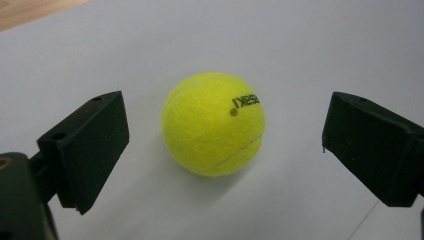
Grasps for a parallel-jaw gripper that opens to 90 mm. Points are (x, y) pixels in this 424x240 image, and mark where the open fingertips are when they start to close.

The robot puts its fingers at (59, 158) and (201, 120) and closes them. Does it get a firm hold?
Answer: No

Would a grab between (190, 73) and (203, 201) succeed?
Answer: Yes

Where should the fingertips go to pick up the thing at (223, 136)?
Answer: [[150, 101], [271, 158]]

